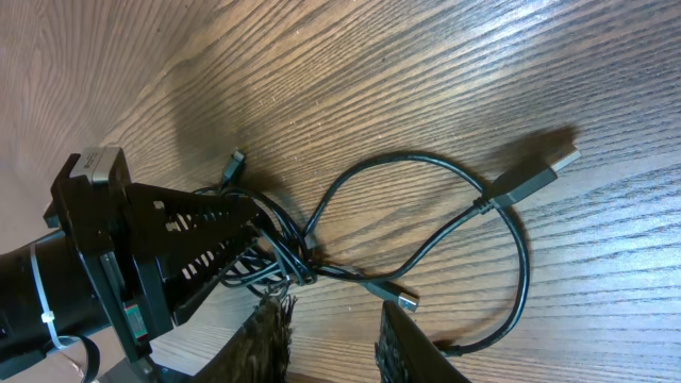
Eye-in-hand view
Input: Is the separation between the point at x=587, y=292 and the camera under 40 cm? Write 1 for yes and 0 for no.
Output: 1
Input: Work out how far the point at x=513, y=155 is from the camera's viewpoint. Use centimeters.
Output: About 16.5 cm.
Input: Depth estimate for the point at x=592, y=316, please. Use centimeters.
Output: About 18.0 cm.
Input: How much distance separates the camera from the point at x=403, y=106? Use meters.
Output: About 0.184 m.
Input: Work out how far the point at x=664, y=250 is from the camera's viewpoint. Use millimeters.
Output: About 149 mm.
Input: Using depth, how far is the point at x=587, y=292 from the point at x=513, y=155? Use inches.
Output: About 3.2 in.
